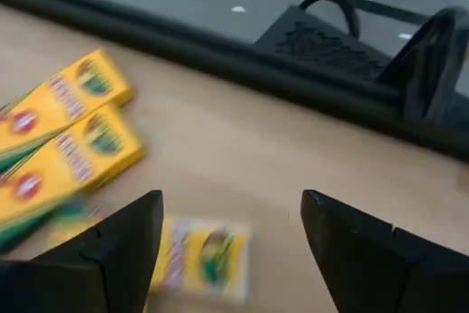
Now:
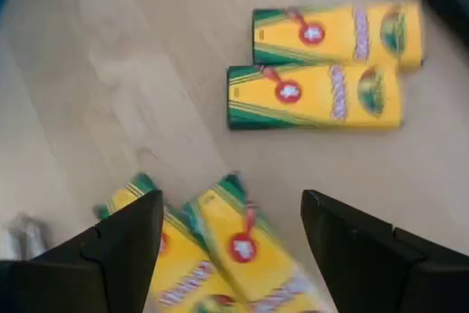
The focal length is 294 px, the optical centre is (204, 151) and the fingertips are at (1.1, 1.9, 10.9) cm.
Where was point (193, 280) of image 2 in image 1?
out of view
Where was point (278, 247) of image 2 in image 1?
out of view
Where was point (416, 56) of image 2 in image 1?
[124, 87]
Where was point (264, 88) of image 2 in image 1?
[0, 200]
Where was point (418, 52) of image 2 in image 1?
[123, 83]
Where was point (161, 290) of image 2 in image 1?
out of view
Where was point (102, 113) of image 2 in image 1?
out of view
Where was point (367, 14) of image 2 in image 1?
[61, 79]
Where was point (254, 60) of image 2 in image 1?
out of view
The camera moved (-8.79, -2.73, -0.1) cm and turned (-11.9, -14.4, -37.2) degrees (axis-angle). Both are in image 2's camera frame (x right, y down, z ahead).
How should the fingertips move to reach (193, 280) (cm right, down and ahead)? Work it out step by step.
In image 1: out of view, so can't triangulate
Depth ≈ 15.5 cm
Right of the camera = (x - centre x) × depth / focal length = (193 - 204) × 15.5 / 294 = -0.6 cm
Down from the camera = (y - centre y) × depth / focal length = (280 - 151) × 15.5 / 294 = 6.8 cm
From the fingertips = (right, down, depth) - fingertips = (-0.6, 6.8, 15.5) - (1.1, 1.9, 10.9) = (-1.7, 4.9, 4.6) cm
Between the fingers? no
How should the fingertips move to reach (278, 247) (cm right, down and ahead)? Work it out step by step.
In image 1: out of view, so can't triangulate
Depth ≈ 15.0 cm
Right of the camera = (x - centre x) × depth / focal length = (278 - 204) × 15.0 / 294 = 3.8 cm
Down from the camera = (y - centre y) × depth / focal length = (247 - 151) × 15.0 / 294 = 4.9 cm
From the fingertips = (right, down, depth) - fingertips = (3.8, 4.9, 15.0) - (1.1, 1.9, 10.9) = (2.7, 3.0, 4.1) cm
Between the fingers? no
